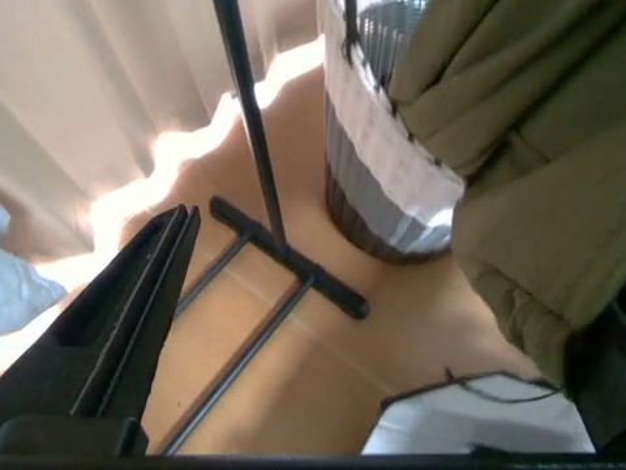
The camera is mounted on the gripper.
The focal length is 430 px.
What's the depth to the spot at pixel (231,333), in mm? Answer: About 781 millimeters
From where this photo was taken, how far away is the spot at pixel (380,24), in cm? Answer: About 78.4 centimeters
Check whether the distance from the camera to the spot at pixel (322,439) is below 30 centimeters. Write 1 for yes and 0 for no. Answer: 0
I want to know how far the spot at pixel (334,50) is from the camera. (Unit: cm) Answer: About 53.2 centimeters
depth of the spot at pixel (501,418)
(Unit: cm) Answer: About 48.2 centimeters
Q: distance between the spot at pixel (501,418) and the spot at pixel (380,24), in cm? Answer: About 67.8 centimeters
